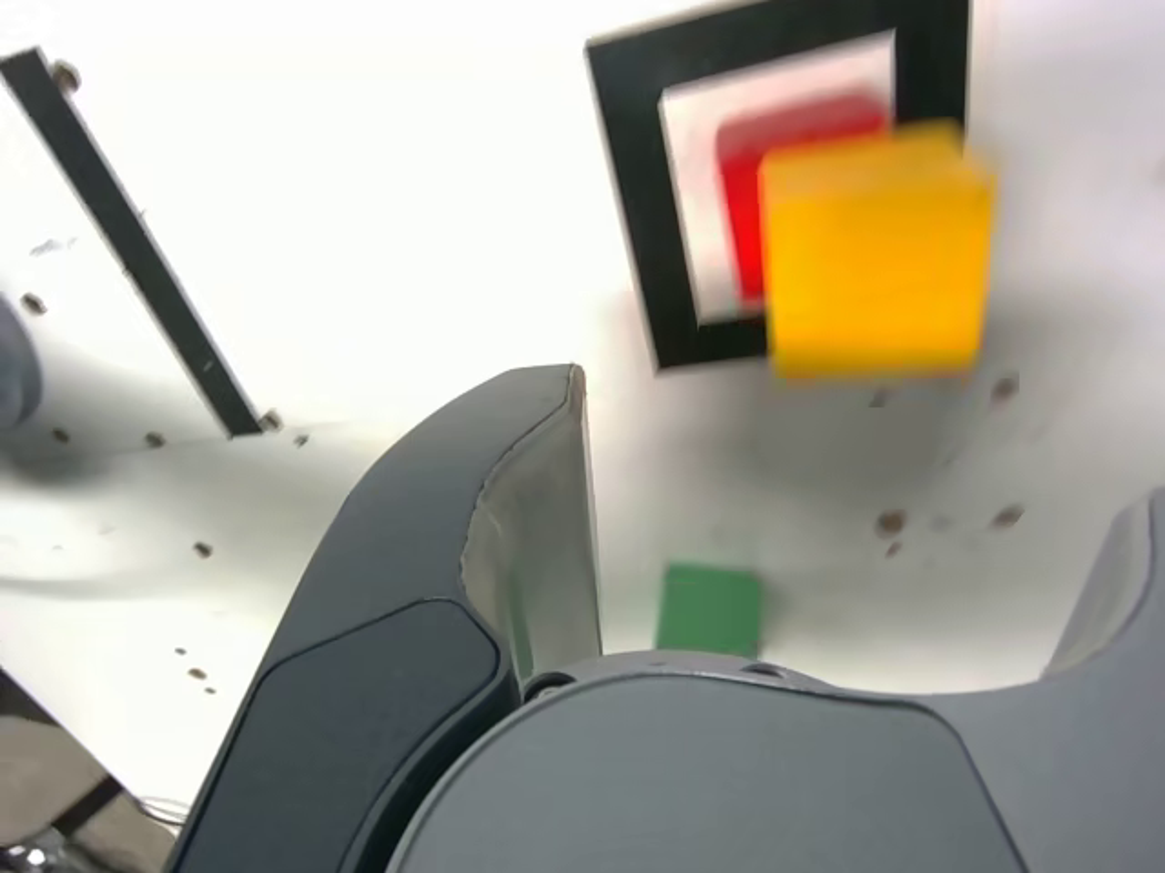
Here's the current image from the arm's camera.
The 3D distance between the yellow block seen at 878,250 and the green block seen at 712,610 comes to 18.4 centimeters.
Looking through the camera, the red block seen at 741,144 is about 17.4 centimeters away.
